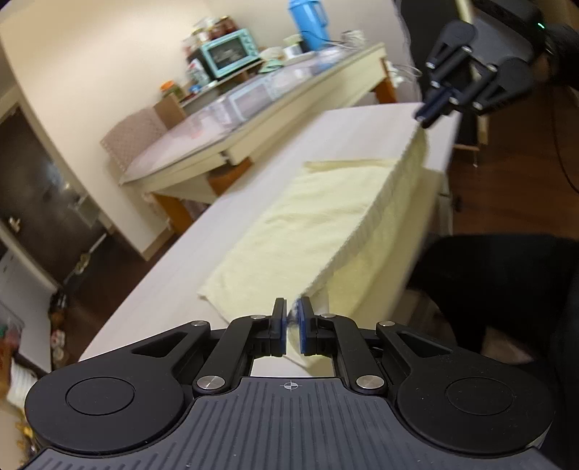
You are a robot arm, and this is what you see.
- Can you tell if point (76, 286) is closer to the camera than the wide white tabletop at (188, 260)? Answer in JSON.
- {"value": false}
- Point (122, 339) vs point (218, 82): is the first one nearer the camera? Answer in JSON.
- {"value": true}
- At what distance from the camera does point (425, 74) appear, in cm? Answer in JSON.
- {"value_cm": 96}
- depth of point (480, 126)
(Unit: cm) Answer in JSON.
- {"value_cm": 117}
- please estimate depth for point (229, 361)
(Unit: cm) Answer in JSON.
- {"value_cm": 7}
